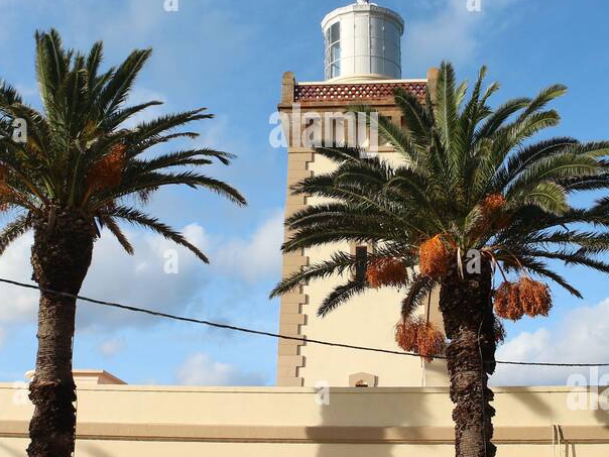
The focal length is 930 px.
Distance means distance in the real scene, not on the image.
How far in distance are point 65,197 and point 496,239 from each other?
8.31 m

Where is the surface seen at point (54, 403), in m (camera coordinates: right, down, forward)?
(-4.54, 3.16, 17.14)

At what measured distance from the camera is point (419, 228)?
17.6 m

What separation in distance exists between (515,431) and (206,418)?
21.2 ft

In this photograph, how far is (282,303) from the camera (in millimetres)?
24062

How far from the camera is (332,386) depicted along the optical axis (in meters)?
19.5

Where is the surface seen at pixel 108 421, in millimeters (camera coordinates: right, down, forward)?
(-4178, 4093, 20092)

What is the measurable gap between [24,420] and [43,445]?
3542mm

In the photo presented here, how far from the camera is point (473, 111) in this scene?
17823 mm

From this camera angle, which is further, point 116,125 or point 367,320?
point 367,320

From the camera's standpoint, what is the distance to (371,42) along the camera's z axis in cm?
2923

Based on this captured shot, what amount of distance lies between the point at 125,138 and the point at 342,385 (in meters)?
7.92

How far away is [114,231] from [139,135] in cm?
221

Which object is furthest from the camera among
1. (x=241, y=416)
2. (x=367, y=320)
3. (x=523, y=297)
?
(x=367, y=320)

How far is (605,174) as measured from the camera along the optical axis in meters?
17.2

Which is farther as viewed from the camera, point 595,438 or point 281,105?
point 281,105

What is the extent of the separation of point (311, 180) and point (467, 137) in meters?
3.30

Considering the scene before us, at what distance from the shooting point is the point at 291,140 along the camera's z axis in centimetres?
2642

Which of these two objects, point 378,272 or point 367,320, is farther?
point 367,320

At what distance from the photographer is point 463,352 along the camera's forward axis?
17.3 meters

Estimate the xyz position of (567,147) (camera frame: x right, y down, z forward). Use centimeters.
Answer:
(514, -158, 1796)

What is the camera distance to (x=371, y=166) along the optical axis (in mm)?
18265

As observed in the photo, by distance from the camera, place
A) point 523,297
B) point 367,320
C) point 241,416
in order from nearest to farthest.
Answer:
point 523,297 < point 241,416 < point 367,320
